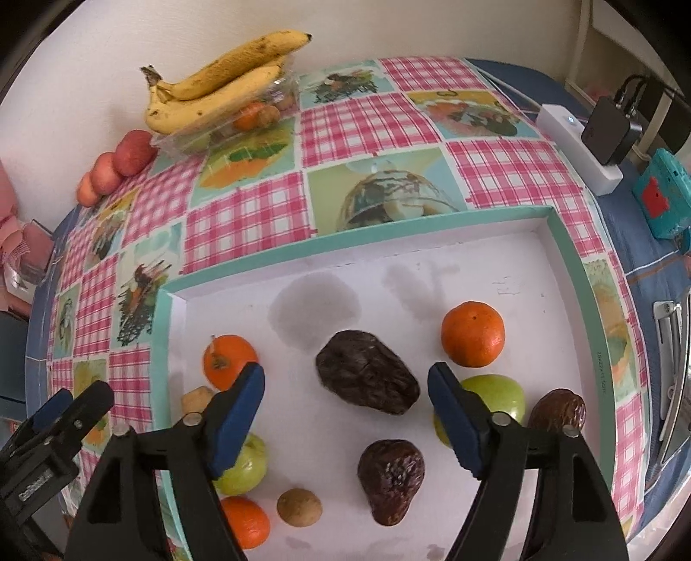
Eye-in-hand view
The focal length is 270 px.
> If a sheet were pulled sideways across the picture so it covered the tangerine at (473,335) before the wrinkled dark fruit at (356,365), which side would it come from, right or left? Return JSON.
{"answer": "right"}
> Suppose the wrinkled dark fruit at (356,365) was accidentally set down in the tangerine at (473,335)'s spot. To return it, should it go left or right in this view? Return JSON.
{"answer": "left"}
